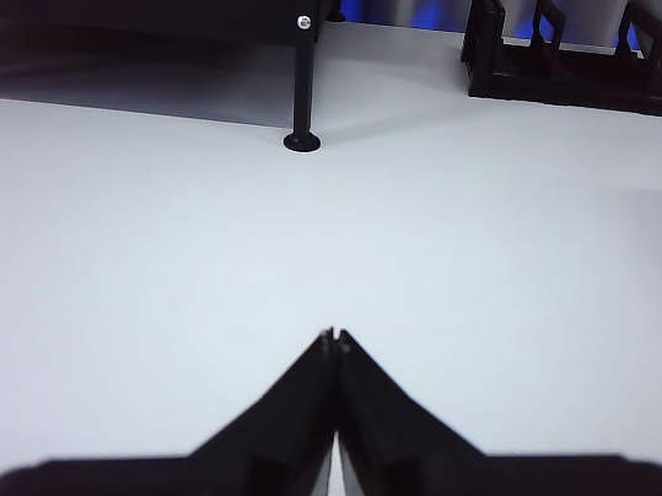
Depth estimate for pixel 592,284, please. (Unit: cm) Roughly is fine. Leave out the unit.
32
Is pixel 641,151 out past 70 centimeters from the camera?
No.
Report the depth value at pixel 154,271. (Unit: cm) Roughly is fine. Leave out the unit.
30
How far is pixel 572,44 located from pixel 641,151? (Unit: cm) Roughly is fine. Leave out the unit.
33
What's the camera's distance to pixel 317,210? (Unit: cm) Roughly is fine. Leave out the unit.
36
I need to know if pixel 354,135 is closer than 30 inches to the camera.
Yes.
